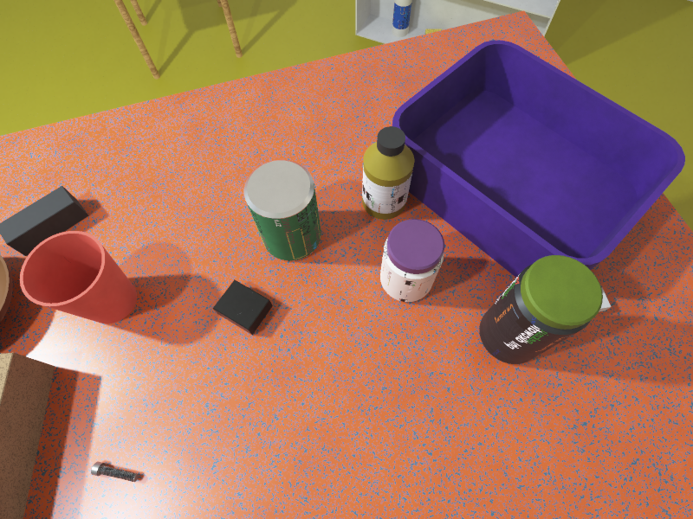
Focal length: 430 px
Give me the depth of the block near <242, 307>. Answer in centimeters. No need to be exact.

Roughly 49 cm

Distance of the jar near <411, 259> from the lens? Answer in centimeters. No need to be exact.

Roughly 43 cm

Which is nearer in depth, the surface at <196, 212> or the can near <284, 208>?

The can near <284, 208>

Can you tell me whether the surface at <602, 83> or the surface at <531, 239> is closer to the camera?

The surface at <531, 239>

